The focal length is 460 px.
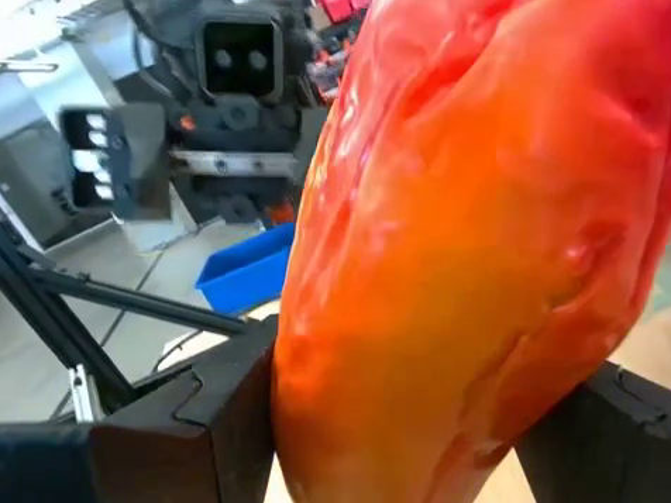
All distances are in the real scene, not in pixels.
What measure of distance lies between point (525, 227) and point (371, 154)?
26 mm

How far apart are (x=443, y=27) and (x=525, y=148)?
23 millimetres

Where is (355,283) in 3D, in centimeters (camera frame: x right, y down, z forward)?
(0.3, 0.5, 7.4)

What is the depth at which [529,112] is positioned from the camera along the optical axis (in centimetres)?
6.2

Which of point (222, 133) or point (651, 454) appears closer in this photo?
point (651, 454)

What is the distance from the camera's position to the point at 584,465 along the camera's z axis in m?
0.067

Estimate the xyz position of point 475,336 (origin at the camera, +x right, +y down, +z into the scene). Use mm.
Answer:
(22, 13, 69)

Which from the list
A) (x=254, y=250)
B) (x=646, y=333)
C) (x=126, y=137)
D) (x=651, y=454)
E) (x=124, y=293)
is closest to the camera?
(x=651, y=454)

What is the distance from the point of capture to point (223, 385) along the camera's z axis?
68 mm

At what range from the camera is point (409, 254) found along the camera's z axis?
0.230 ft

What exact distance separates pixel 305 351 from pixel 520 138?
0.048 meters

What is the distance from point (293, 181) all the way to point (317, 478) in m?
0.199

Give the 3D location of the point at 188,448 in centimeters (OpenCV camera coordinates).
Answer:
(-1.7, 2.3, 5.3)

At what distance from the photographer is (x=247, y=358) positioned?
0.258 feet

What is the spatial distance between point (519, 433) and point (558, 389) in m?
0.014

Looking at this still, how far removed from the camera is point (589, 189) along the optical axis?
0.063m

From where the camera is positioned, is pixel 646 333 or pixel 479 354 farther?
pixel 646 333

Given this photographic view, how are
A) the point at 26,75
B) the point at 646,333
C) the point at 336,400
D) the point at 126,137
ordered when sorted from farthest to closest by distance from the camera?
1. the point at 26,75
2. the point at 646,333
3. the point at 126,137
4. the point at 336,400

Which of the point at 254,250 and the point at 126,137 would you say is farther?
the point at 254,250

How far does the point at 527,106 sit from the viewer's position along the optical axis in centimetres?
6.2

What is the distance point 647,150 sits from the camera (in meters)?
0.062

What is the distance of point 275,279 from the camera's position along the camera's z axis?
2.280 meters

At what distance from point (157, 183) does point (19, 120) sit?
215.05 inches
